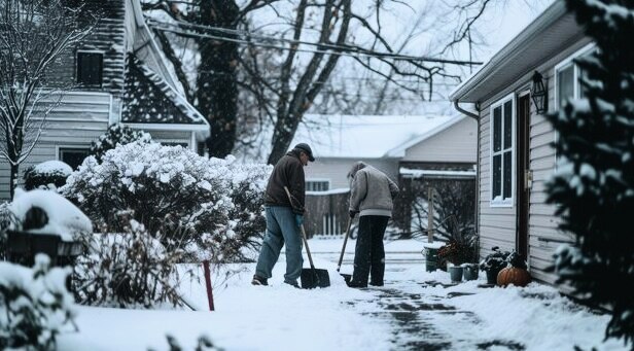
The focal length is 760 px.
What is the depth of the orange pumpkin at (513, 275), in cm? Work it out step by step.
Edge pixels: (496, 278), (531, 277)
True size ≈ 40.9 cm
Apparent size = √((531 - 496)² + (278 - 277)²) = 35 px
Distance = focal length · true size / apparent size = 760 · 40.9 / 35 = 888.1 cm
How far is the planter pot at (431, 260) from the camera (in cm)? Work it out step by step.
Edge pixels: (431, 247), (430, 272)
True size ≈ 40.9 cm
Apparent size = √((431 - 430)² + (272 - 247)²) = 25 px
Distance = focal length · true size / apparent size = 760 · 40.9 / 25 = 1243.4 cm
